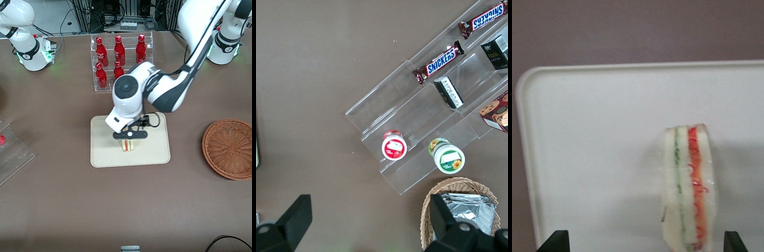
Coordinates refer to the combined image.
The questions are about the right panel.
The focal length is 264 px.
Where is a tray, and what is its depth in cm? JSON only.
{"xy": [585, 154], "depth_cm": 32.6}
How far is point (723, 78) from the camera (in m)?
0.303
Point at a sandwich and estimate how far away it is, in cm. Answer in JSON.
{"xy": [687, 194], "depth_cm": 24.8}
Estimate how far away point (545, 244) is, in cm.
12.8
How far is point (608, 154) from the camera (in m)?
0.326
